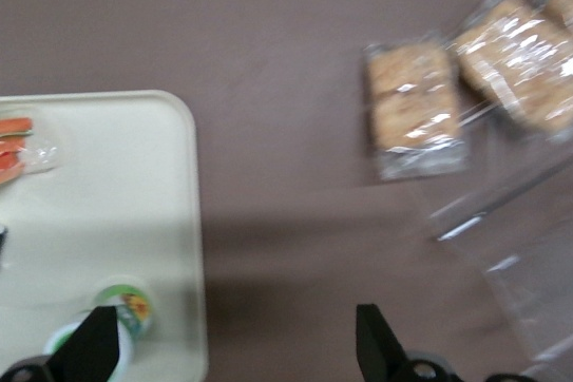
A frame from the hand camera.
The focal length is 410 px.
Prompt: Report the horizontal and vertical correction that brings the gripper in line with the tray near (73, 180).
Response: 15.8 cm to the left / 1.8 cm up

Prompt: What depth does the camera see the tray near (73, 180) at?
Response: 34.9 cm

